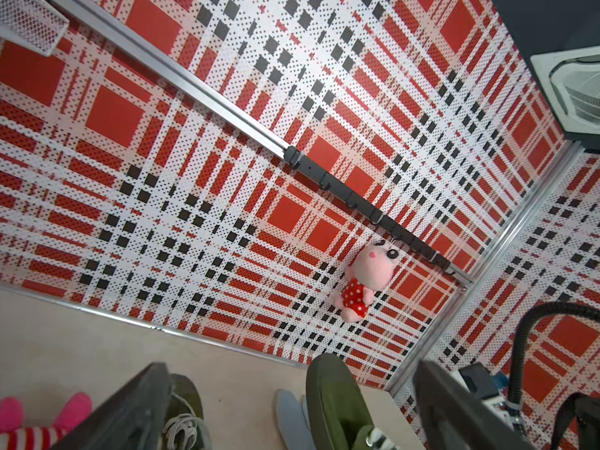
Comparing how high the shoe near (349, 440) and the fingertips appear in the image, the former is lower.
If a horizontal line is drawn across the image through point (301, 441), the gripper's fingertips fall above it.
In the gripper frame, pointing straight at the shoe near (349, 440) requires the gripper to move down.
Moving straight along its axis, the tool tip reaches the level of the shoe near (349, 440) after 9.4 centimeters.
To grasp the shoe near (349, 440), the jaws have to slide right.
